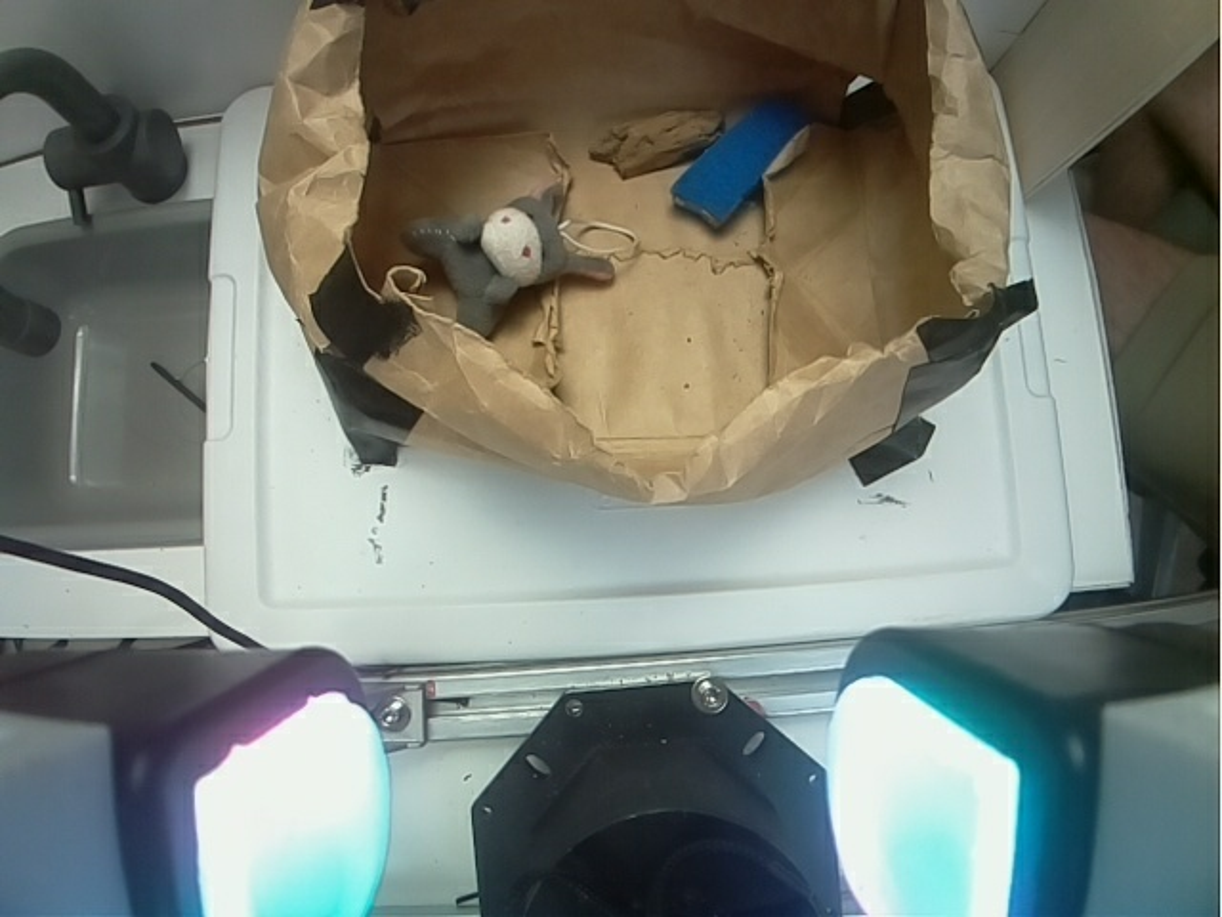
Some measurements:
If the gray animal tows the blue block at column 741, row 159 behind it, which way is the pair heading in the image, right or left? left
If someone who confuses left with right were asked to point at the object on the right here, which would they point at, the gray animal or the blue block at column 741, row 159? the gray animal
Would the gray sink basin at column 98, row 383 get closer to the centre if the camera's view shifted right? no
